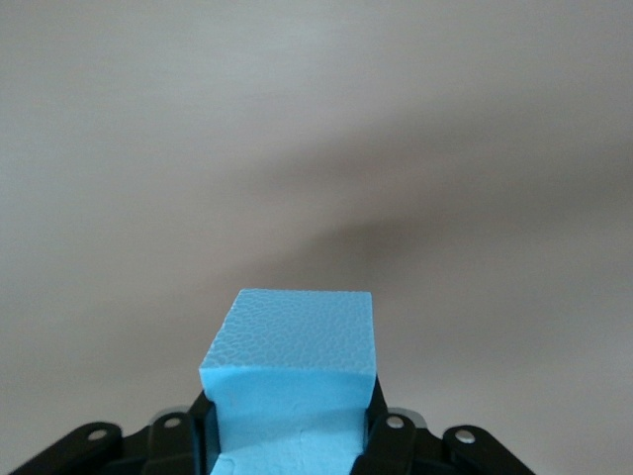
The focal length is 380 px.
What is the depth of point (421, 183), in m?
0.313
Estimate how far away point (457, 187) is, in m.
0.315
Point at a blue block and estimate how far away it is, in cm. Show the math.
Pixel: (289, 365)
Opposite edges: (202, 381), (374, 381)
Size in pixels = 374 − 202 = 172 px
Real size ≈ 5.7 cm
Depth = focal length × real size / size in pixels = 380 × 5.7 / 172 = 12.6 cm
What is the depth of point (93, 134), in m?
0.297
